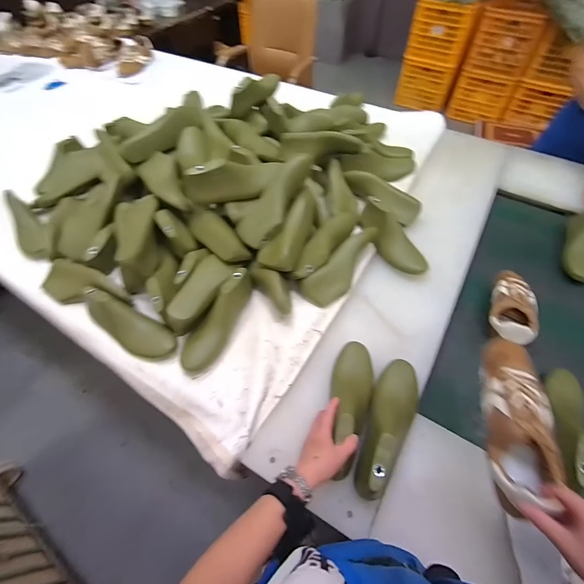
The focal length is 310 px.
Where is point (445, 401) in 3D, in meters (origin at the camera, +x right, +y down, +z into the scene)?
(0.337, 0.241, 0.690)

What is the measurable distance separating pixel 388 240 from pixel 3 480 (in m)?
1.529

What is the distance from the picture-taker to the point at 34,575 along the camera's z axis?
33.10 inches

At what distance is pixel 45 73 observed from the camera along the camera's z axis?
151.4 centimetres

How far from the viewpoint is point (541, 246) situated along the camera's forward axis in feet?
3.197

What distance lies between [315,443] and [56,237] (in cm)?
81.9

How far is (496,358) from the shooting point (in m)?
0.505

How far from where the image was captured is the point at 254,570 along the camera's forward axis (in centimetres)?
36.7

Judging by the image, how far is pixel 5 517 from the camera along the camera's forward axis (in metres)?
0.944

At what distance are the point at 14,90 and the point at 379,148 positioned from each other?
1.687 m

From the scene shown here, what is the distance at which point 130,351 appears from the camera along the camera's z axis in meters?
0.678

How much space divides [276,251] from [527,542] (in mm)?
650

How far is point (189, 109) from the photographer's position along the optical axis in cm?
93.7

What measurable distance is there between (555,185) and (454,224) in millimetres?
475

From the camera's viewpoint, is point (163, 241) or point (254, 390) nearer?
point (254, 390)

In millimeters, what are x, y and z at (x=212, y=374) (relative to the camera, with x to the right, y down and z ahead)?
(-168, 174, 662)

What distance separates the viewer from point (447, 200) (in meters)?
1.020

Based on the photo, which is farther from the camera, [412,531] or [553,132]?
[553,132]

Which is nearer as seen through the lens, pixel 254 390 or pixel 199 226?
pixel 254 390

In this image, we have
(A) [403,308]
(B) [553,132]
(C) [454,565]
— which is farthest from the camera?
(B) [553,132]

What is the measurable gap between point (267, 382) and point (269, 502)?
0.245 metres

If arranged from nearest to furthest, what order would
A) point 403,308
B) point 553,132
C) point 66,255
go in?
point 403,308
point 66,255
point 553,132

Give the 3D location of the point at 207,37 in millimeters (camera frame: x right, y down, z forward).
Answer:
(-606, -1819, 2241)
